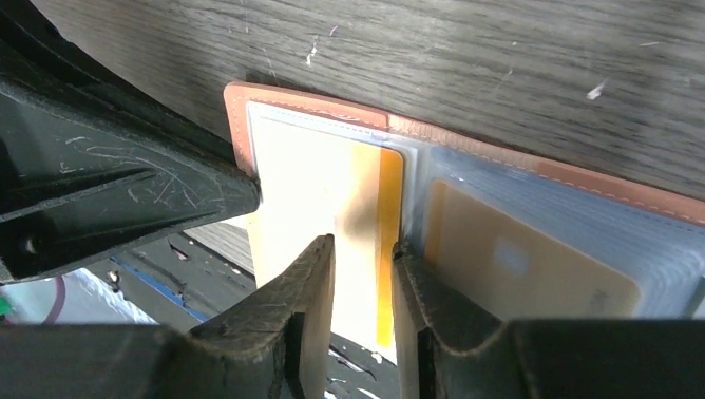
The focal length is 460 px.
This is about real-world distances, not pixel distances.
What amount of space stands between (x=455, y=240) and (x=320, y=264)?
0.132 feet

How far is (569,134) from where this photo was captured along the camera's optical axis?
0.103 metres

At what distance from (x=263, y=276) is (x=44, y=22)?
11.9 cm

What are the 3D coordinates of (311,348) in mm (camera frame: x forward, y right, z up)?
(93, -8, -30)

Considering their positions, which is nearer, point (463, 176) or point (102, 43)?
point (463, 176)

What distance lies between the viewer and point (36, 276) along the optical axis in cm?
14.8

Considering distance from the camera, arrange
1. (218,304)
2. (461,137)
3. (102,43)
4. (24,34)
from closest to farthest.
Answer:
(461,137), (24,34), (102,43), (218,304)

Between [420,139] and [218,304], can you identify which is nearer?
[420,139]

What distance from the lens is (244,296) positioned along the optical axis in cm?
23.5

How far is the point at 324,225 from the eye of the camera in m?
0.160

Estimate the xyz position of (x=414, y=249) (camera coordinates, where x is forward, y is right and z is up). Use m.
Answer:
(0.142, 0.019, -0.016)

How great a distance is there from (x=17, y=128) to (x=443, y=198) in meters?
0.125

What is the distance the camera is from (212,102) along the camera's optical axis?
6.82 inches

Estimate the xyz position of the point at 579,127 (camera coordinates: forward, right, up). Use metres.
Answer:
(0.100, 0.051, 0.016)

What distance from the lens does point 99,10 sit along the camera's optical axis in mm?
187

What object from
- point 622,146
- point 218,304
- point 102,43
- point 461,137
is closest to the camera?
point 622,146

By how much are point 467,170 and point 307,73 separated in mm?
57

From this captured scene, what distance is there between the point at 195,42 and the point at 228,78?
0.018 m

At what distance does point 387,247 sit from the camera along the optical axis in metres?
0.150

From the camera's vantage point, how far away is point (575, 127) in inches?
3.97

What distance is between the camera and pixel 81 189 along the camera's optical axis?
0.144 meters

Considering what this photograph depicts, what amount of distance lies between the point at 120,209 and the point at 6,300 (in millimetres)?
638
